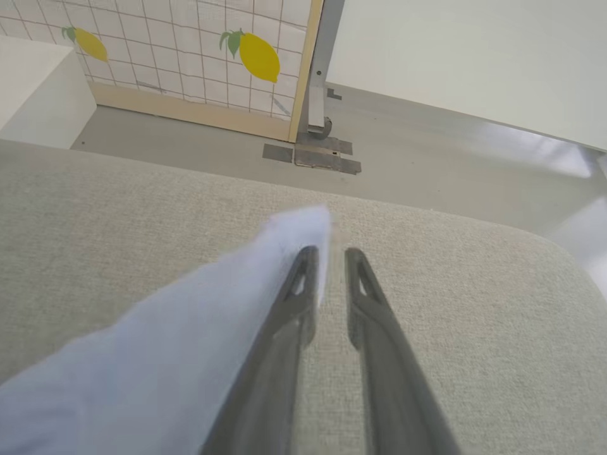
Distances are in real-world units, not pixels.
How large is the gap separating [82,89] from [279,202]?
2.283 ft

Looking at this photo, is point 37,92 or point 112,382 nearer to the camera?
point 112,382

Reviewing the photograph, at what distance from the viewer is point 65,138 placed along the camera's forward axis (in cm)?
66.6

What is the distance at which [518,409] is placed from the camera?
0.19m

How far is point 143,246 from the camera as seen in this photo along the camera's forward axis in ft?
0.67

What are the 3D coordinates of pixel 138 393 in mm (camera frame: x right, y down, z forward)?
(-82, 82, 156)

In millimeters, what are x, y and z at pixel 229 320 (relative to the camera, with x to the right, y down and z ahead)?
(-42, 53, 179)

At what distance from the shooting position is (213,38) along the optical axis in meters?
0.60

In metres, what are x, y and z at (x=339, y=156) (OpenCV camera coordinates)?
(0.098, -0.187, 0.819)

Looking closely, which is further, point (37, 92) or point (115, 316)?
point (37, 92)

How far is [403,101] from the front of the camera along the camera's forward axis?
89.4cm

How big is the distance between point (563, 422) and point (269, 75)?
0.69m

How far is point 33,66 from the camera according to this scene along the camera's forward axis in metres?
0.58

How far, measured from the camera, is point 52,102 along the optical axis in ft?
2.00

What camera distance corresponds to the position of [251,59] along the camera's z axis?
62.9 cm

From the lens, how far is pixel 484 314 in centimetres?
22.7

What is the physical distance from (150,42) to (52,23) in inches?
7.35

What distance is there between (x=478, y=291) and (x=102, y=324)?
0.26m

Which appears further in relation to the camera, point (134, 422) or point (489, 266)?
point (489, 266)

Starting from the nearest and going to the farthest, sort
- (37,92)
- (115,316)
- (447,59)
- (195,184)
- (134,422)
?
(134,422), (115,316), (195,184), (37,92), (447,59)

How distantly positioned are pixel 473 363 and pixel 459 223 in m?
0.14

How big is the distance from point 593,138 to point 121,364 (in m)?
1.32

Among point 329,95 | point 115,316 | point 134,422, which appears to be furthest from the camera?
point 329,95
